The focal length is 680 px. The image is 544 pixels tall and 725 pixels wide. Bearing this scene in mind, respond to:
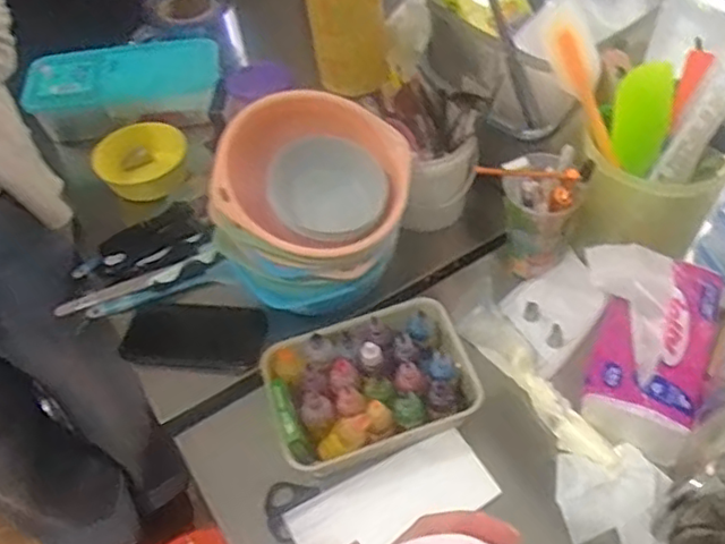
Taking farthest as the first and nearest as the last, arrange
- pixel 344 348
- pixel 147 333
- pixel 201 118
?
pixel 201 118
pixel 147 333
pixel 344 348

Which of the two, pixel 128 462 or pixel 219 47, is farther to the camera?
pixel 128 462

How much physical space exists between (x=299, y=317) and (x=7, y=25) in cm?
42.5

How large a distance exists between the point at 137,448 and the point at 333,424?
0.711 metres

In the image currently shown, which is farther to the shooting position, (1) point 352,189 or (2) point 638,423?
(1) point 352,189

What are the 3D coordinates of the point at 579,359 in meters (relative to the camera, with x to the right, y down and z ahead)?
(0.239, 0.097, 0.719)

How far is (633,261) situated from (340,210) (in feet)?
1.043

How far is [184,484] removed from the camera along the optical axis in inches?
53.22

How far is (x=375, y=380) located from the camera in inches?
26.30

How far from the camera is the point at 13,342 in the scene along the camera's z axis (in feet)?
3.204

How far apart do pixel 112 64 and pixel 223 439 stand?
60.4 cm

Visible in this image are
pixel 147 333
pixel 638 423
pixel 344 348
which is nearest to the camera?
pixel 638 423

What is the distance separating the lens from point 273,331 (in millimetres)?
795

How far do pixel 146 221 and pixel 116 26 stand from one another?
0.661 metres

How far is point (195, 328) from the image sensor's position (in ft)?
2.659

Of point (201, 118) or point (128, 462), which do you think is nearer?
point (201, 118)

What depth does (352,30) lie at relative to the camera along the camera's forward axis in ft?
3.205

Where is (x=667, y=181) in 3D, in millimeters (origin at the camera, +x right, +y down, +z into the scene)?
(301, -89, 636)

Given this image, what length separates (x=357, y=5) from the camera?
94.2 cm

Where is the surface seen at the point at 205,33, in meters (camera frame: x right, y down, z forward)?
(-0.234, -0.361, 1.069)

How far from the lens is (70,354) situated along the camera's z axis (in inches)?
40.99

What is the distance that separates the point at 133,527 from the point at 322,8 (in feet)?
3.318

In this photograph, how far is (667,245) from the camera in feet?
2.380
